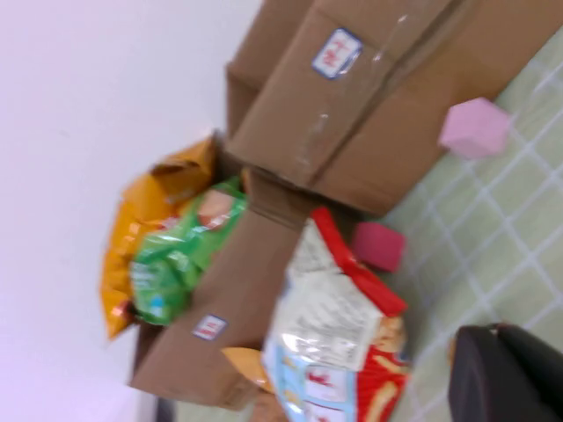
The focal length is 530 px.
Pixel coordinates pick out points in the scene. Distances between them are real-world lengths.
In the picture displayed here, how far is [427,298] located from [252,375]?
9.17 inches

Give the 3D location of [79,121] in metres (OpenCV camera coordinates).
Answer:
(-0.240, -0.118, 0.658)

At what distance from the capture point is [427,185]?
0.47 metres

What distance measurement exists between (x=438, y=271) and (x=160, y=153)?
412 mm

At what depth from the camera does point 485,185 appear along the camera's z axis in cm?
40.7

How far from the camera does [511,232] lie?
371 millimetres

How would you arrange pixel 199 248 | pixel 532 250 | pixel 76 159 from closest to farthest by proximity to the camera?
pixel 532 250
pixel 199 248
pixel 76 159

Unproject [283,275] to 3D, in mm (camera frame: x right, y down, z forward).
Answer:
(9, 56, 503)

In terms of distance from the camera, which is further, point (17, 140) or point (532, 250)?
point (17, 140)

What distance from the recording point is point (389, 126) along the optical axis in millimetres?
435

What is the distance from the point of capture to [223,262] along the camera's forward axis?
1.590ft

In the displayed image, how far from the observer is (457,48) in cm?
39.6

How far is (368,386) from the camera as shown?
15.95 inches

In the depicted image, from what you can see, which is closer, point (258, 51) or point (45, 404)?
point (258, 51)

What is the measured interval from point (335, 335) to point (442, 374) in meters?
0.08

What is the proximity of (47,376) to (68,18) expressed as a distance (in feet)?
2.37

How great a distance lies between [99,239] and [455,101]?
56.2 centimetres

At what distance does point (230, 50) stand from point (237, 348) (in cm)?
33.4

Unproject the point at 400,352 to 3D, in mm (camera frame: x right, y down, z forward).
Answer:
(95, 102, 397)

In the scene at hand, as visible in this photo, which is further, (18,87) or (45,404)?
(45,404)

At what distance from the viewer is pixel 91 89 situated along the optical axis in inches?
24.77

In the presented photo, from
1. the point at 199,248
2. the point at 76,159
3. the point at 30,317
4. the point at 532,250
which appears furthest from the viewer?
the point at 30,317

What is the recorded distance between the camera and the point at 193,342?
562 mm
